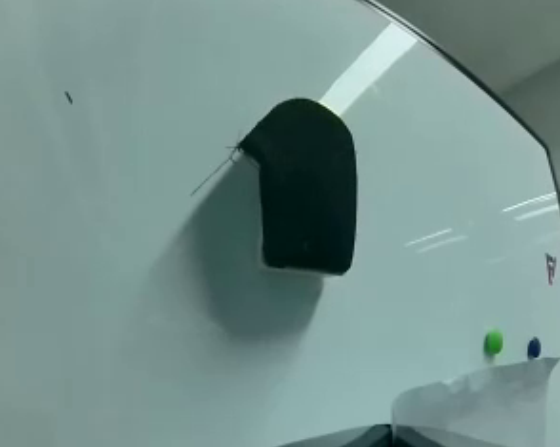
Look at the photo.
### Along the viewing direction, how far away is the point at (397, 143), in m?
0.267m

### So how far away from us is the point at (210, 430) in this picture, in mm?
143mm

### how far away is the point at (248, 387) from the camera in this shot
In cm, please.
15.8cm

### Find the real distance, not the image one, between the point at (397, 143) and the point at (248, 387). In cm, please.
24.5cm

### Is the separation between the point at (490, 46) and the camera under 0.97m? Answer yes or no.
no

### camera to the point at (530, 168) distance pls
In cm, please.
41.2cm

